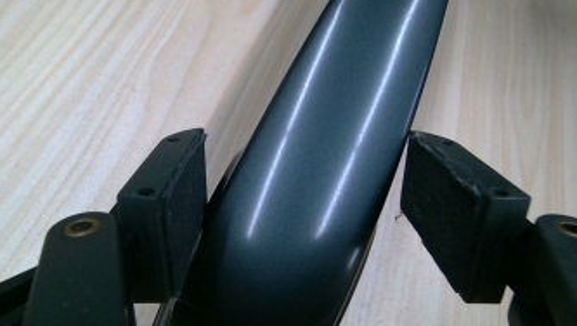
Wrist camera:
1. Of the two, the point at 44,117 and the point at 371,193, which is closest to the camera?
1. the point at 371,193 2. the point at 44,117
1
2. quick q: the point at 4,318 under 10 centimetres from the cam?
1. Yes 2. No
1
3. Let me know the depth of the point at 527,71.
1. 56.4 centimetres 2. 37.2 centimetres 3. 24.6 centimetres
3
4. Tell me if the point at 340,195 is beyond 6 centimetres from the camera.
1. Yes 2. No
1
5. the depth at the point at 395,123?
1. 4.6 centimetres 2. 9.8 centimetres 3. 21.1 centimetres
2
6. The point at 245,247 — depth?
1. 17.8 centimetres 2. 8.4 centimetres
2
7. What's the straight distance from the point at 4,318 over to the point at 395,123?
1. 4.6 centimetres 2. 9.1 centimetres
2
